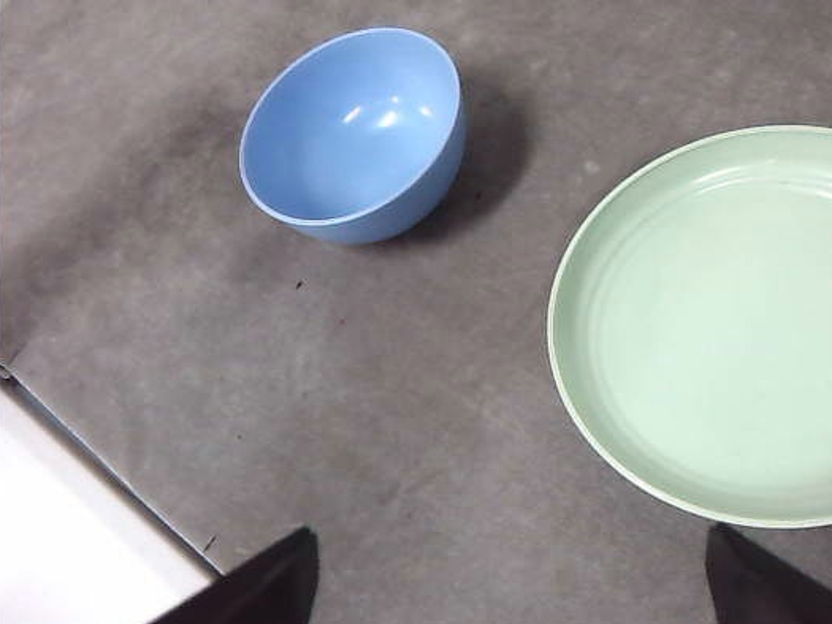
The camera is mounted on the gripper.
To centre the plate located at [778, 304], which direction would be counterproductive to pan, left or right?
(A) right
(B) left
(B)
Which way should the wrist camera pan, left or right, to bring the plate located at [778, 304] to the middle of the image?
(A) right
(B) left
(A)
